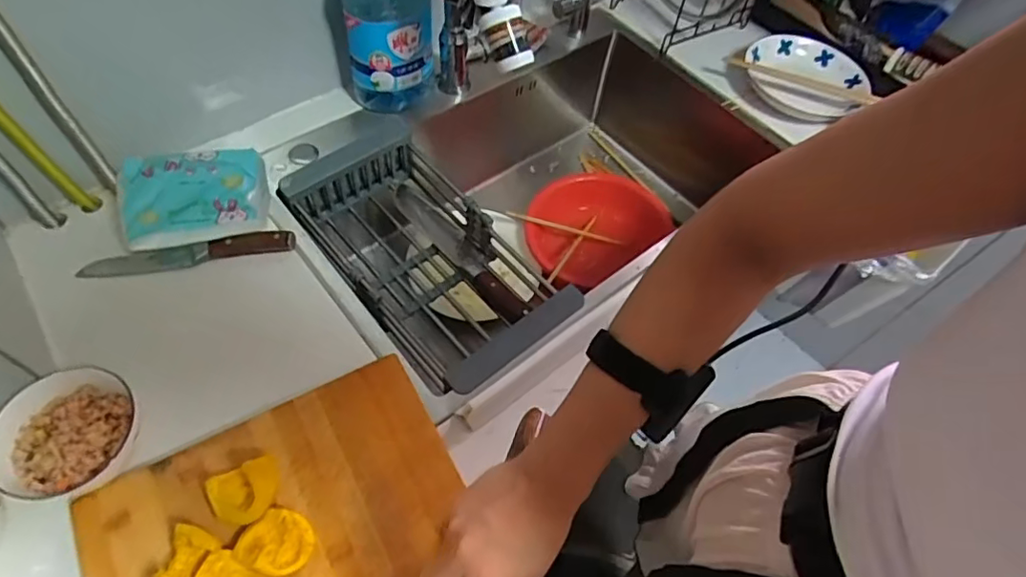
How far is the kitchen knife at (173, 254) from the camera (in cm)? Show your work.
Edges: (75, 275), (295, 237)
Real size across the view ≈ 25.2 cm
Size in pixels = √((295 − 75)² + (275 − 237)²) = 223 px
Focal length ≈ 570 px
Depth = focal length × real size ÷ size in pixels = 570 × 25.2 ÷ 223 = 64.4 cm
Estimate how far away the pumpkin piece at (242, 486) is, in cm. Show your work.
Edges: (209, 505), (280, 474)
Real size across the view ≈ 6.6 cm
Size in pixels = √((280 − 209)² + (505 − 474)²) = 77 px
Depth = focal length × real size ÷ size in pixels = 570 × 6.6 ÷ 77 = 48.9 cm
